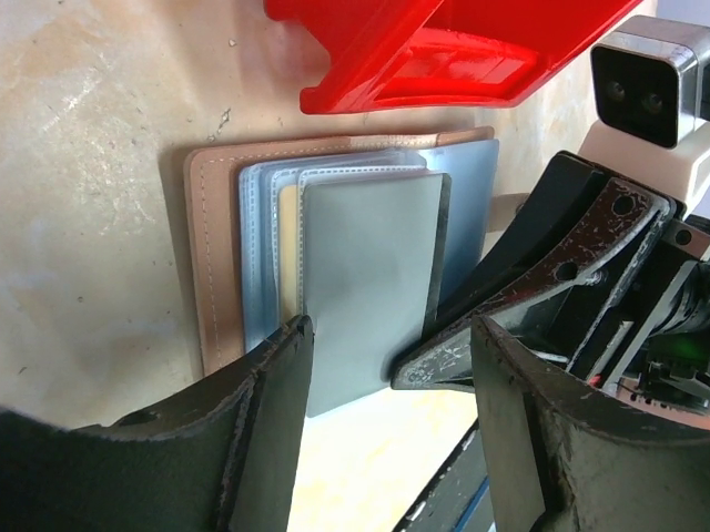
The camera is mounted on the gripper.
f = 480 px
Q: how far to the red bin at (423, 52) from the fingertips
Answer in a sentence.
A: The distance separating the red bin at (423, 52) from the fingertips is 79 millimeters.
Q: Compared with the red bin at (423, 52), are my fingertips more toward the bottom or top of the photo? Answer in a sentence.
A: The fingertips are nearer the bottom of the photo than the red bin at (423, 52).
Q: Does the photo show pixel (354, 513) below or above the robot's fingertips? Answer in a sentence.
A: In the photo, pixel (354, 513) is below the robot's fingertips.
